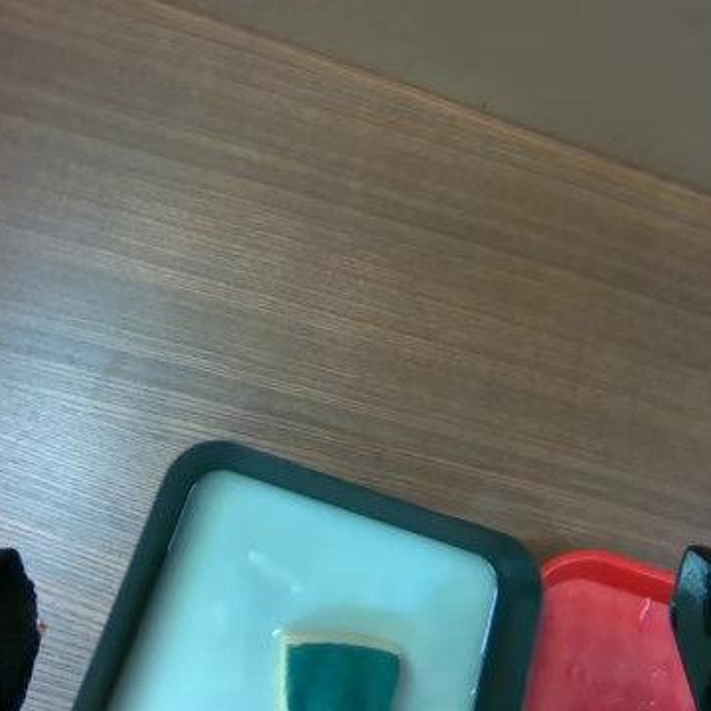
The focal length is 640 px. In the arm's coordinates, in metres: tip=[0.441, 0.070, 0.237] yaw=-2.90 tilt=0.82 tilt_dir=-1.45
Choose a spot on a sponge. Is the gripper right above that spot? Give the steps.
Sponge: at (342, 668)
Spot straight below the gripper: (291, 589)
Gap right in the picture ≈ 0.023 m
Gap up in the picture ≈ -0.035 m
Picture right, in the arm's axes = (cos(yaw), sin(yaw)) = (cos(-2.90), sin(-2.90)) = (-0.971, -0.239)
Picture up, in the arm's axes = (-sin(yaw), cos(yaw)) = (0.239, -0.971)
Move = gap right × picture right + gap up × picture up = 0.023 × (-0.971, -0.239) + (-0.035) × (0.239, -0.971) = (-0.031, 0.028) m
Target = tip + move = (0.441, 0.070) + (-0.031, 0.028) = (0.410, 0.098) m
Distance to move = √((-0.031)² + 0.028²) = 0.042 m
Lined up (within 0.02 m)? 0.042 ≥ 0.02, so no
